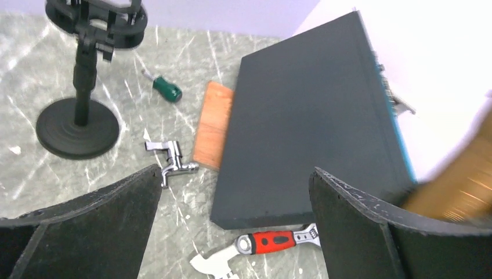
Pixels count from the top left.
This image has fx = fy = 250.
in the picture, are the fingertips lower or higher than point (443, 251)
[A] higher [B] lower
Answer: A
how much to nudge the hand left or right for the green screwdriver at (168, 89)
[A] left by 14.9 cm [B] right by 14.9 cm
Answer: A
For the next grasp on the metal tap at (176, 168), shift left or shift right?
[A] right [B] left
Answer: B
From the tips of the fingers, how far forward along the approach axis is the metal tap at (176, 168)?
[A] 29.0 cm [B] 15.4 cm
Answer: B
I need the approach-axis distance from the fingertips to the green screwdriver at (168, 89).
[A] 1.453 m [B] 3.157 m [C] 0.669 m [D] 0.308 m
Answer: D
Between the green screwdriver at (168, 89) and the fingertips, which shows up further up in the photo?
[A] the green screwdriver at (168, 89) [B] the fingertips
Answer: A
